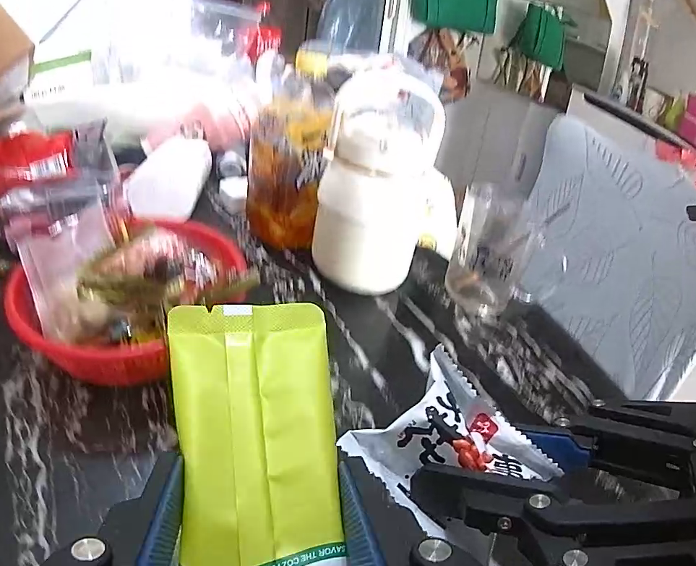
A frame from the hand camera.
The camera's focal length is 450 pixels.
- Does the camera see the cream jug at a greater distance than pixel <440, 423>? Return a boolean.
- True
- Find the amber jar. Give the pixel, then the depth in inches.
- <285, 180>, 16.4 inches
- I want to know how far the red basket at <122, 361> is from the camera.
- The camera is 8.7 inches from the red basket at <122, 361>.
- Does this frame include the black marble table? Return a boolean.
- True
